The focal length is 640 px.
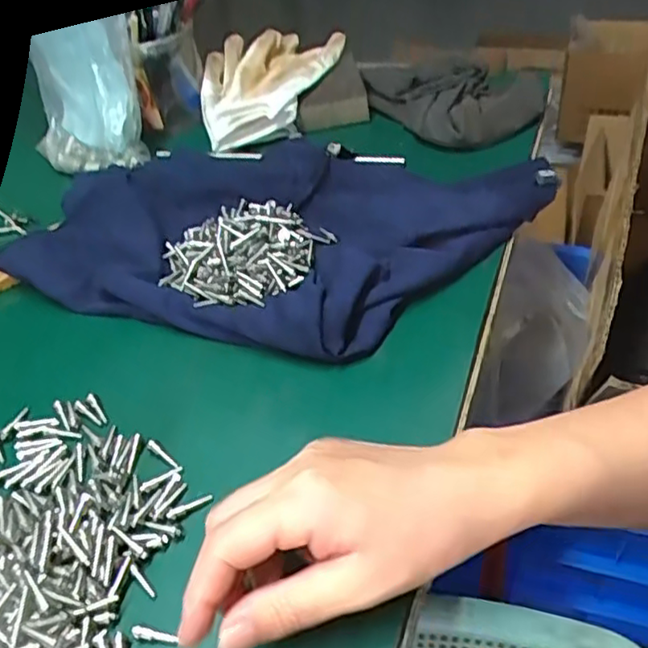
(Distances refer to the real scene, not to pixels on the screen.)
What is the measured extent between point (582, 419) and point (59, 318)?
0.352m

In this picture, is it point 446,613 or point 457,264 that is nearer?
point 446,613

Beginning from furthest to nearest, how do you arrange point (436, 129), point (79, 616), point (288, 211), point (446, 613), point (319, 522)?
point (436, 129) → point (288, 211) → point (446, 613) → point (79, 616) → point (319, 522)

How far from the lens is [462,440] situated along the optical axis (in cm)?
28.9

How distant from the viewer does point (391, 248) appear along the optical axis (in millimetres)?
426

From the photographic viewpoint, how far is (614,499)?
0.974 feet

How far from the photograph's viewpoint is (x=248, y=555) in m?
0.248

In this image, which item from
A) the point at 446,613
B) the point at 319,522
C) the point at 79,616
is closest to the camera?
the point at 319,522

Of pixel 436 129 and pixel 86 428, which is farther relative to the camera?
pixel 436 129

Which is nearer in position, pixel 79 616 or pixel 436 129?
pixel 79 616

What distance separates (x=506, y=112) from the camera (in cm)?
56.6

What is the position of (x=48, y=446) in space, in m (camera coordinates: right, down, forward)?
(-0.160, 0.071, 0.374)

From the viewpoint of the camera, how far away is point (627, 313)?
676 millimetres

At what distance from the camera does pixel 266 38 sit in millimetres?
657

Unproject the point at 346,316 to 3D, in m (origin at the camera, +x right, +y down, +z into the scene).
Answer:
(0.014, -0.005, 0.399)

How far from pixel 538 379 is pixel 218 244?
13.48 inches

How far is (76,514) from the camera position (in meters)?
0.335

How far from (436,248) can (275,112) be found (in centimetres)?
23.7

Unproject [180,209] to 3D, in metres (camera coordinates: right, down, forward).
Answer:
(-0.114, -0.091, 0.509)

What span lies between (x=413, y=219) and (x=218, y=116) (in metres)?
0.256

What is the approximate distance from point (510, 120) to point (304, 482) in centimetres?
43.0

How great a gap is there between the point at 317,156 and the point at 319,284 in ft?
0.459

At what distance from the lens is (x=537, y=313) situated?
0.654 metres
